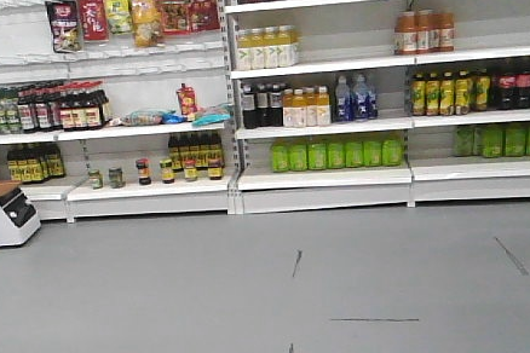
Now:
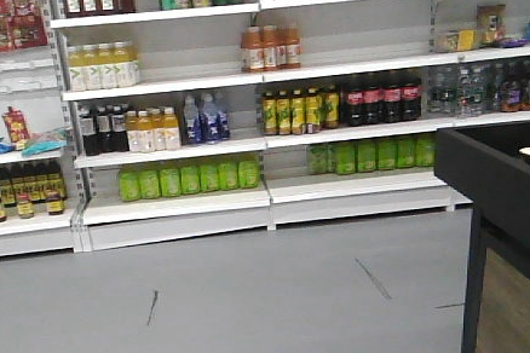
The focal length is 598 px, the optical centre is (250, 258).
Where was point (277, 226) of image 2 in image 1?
[417, 203]
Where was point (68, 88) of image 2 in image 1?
[234, 68]
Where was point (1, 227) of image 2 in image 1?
[170, 188]
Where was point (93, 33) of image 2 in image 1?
[260, 17]
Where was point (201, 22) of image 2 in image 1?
[359, 7]
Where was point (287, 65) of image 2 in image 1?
[440, 49]
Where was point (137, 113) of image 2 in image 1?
[293, 91]
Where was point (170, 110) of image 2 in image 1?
[323, 89]
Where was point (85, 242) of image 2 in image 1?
[238, 205]
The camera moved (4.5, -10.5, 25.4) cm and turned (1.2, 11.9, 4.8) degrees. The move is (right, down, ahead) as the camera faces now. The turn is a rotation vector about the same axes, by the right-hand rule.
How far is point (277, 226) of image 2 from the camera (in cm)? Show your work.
Same point in image 1: (417, 203)
Lens distortion: small
Corrected for the turn = (417, 203) rotated by (-1.2, -11.9, -4.8) degrees = (284, 209)
Parallax in y = 209 − 226 = -17 px
Pixels from centre = 209 − 258 = -49 px
Depth = (focal length × move down − pixels from centre × move ahead) ÷ parallax = (598 × (-10.5) − (-49) × 25.4) ÷ (-17) = (-6279 − (-1244.6)) ÷ (-17) = -5034.4 ÷ (-17) = 296.1 cm
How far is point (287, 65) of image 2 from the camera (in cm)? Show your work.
Same point in image 1: (440, 49)
Lens distortion: small
Corrected for the turn = (440, 49) rotated by (-1.2, -11.9, -4.8) degrees = (293, 61)
Parallax in x = 293 − 287 = 6 px, too small to triangulate
Estimated depth ≈ 289.5 cm
